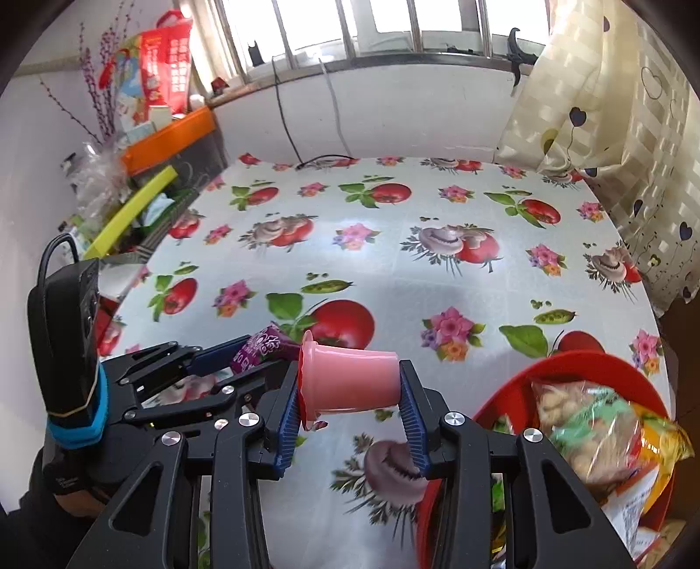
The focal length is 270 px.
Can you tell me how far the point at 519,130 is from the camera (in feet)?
1.092

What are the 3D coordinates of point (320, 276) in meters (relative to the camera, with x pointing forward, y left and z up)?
(0.275, 0.030, 0.021)

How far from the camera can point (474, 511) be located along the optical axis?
0.131 ft

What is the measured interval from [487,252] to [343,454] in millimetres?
236

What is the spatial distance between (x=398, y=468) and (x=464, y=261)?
201mm

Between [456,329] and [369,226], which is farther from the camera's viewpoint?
[369,226]

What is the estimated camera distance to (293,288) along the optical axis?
270mm

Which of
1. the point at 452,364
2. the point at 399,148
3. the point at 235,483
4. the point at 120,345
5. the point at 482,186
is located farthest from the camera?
the point at 399,148

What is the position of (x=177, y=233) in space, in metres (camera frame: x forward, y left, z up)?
(0.383, 0.292, 0.109)

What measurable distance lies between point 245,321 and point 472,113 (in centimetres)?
49.9

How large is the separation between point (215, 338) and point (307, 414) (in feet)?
0.644

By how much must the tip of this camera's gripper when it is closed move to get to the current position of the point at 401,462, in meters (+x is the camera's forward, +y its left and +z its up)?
(0.022, -0.033, -0.072)

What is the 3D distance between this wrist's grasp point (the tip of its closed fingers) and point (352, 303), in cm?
12.0

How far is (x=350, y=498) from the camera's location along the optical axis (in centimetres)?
14.1

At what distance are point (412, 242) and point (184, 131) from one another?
0.541 metres

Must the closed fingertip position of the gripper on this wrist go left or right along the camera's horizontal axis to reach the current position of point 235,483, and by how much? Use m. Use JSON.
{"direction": "left", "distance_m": 0.028}

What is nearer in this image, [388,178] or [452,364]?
[452,364]

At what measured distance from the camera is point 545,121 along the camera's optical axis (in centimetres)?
29.0

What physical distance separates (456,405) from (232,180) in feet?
1.732

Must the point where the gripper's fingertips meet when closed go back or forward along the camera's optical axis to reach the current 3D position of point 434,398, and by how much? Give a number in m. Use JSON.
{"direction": "back", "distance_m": 0.043}

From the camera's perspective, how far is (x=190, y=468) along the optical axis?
0.057 m

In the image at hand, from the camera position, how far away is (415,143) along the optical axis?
0.458 metres

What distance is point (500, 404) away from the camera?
127mm

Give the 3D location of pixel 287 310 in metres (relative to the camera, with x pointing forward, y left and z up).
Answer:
(0.254, 0.060, -0.012)

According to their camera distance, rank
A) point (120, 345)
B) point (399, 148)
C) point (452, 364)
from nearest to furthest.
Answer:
point (452, 364), point (120, 345), point (399, 148)

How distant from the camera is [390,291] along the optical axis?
0.807ft

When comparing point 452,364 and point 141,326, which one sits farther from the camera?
point 141,326
